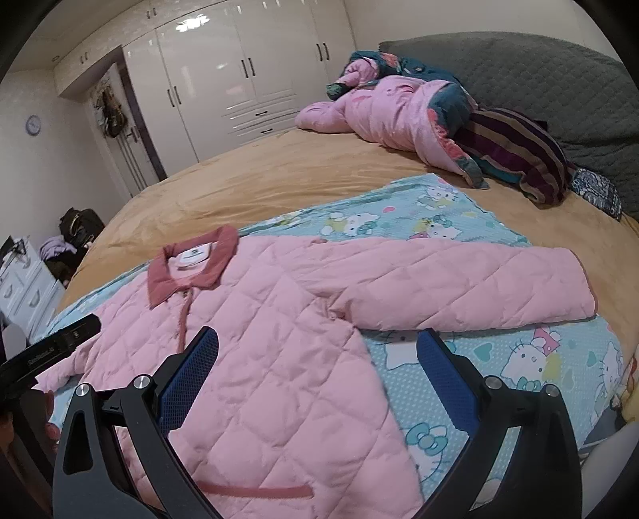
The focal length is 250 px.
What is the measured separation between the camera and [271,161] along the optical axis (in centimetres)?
103.1

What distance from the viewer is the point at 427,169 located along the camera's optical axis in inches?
25.84

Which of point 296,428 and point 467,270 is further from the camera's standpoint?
point 467,270

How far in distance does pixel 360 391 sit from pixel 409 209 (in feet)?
1.334

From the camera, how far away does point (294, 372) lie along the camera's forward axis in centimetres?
25.3

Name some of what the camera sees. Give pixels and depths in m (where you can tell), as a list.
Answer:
- grey quilted headboard (559, 80)
- striped cushion (515, 151): 0.443 m

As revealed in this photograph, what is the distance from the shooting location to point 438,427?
19.0cm

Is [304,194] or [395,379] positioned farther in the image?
[304,194]

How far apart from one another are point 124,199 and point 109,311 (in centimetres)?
328.0

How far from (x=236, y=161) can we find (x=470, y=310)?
128.1 cm

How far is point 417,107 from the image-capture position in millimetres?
561

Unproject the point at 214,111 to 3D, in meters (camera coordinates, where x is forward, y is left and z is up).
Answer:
(1.992, 1.047, 1.533)

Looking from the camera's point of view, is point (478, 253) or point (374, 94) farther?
point (374, 94)

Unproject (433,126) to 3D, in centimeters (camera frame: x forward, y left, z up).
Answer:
(49.2, -28.9, 33.8)

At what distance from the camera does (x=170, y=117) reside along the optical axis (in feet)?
6.064

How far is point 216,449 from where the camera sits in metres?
0.190

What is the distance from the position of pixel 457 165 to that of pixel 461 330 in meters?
0.457

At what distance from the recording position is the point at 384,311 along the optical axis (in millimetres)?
280
